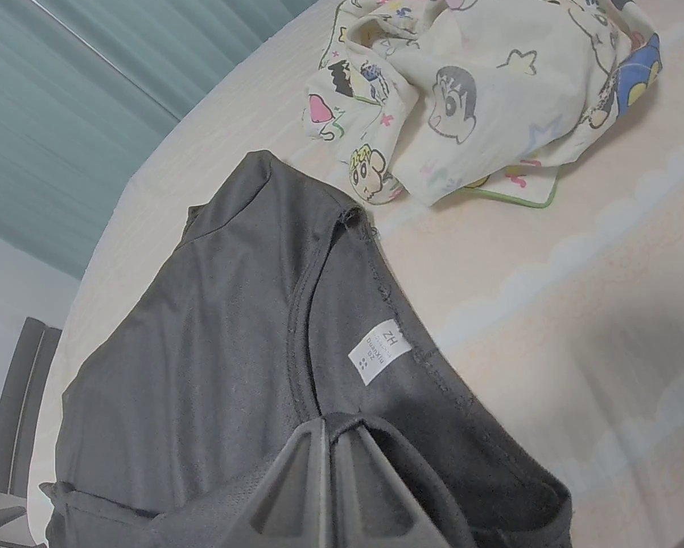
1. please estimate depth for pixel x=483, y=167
The camera is 129mm from pixel x=483, y=167.
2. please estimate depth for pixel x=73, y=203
The camera is 1475mm from pixel x=73, y=203.
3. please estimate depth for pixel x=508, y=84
The camera is 108mm from pixel x=508, y=84.
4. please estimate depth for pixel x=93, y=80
The camera is 1002mm from pixel x=93, y=80.
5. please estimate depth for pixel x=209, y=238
The camera is 281mm from pixel x=209, y=238.
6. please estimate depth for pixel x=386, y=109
The camera is 148mm from pixel x=386, y=109.
